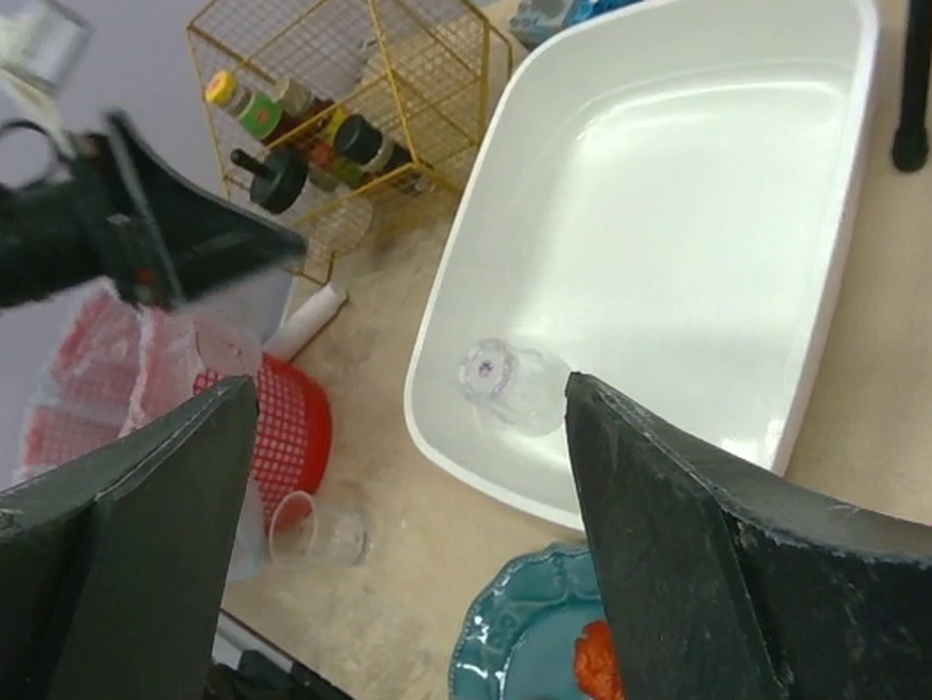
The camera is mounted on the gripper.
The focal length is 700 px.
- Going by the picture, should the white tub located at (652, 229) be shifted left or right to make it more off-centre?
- right
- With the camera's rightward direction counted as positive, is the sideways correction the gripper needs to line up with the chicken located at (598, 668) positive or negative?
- positive
